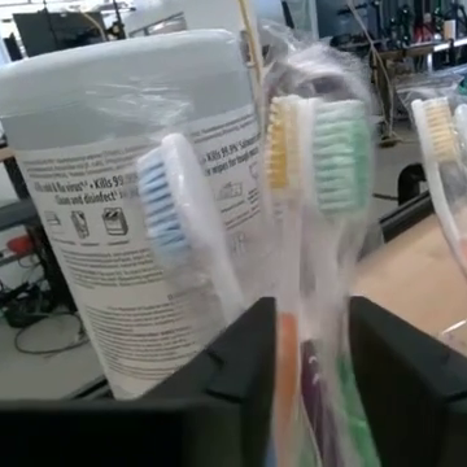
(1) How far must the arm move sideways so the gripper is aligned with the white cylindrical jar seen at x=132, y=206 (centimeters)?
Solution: left: 6
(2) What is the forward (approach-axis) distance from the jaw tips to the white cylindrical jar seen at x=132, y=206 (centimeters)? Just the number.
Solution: 5
